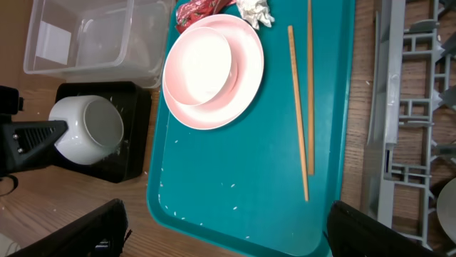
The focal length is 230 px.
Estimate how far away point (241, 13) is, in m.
0.331
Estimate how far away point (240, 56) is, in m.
0.348
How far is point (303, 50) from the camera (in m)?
0.319
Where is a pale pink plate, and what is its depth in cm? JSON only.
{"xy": [208, 116], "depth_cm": 36.9}
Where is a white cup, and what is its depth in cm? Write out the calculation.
Pixel: (90, 140)
Edges: (79, 96), (95, 162)
Span in the image = √((95 − 79)² + (162 − 96)²) = 68 px
True span ≈ 10.6 cm
Distance = focal length × true span / span in the image = 230 × 10.6 / 68 = 35.9 cm
